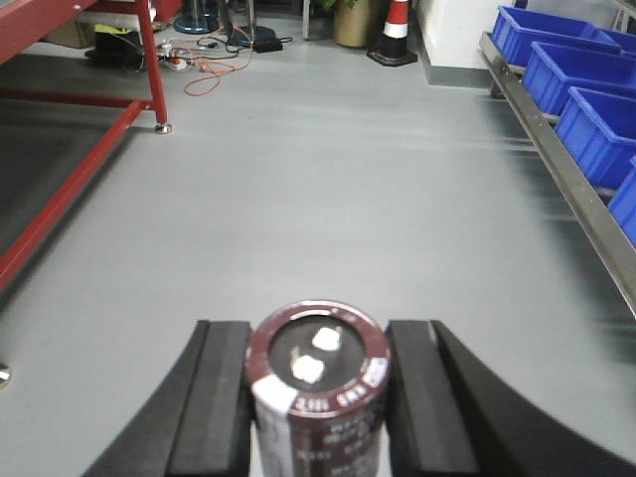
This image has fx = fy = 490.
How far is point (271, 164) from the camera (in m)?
2.086
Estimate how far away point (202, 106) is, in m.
2.437
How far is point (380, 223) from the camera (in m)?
1.821
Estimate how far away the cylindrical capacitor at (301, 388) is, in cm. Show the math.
Actual size ≈ 2.7 cm
Endpoints: (251, 388), (385, 388)
Apparent size = 385 - 251 = 134 px
Distance from the camera = focal length · actual size / apparent size = 490 · 2.7 / 134 = 9.9 cm
